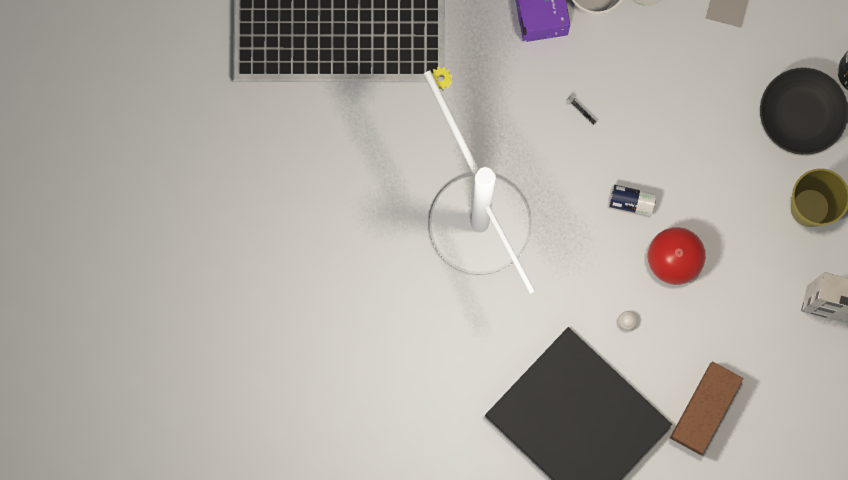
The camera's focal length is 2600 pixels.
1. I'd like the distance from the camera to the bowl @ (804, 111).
The depth is 12.1 ft.
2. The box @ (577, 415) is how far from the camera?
Looks like 11.9 ft.
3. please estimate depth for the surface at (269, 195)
Roughly 12.1 ft.
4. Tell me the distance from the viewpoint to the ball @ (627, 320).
Depth: 11.9 ft.
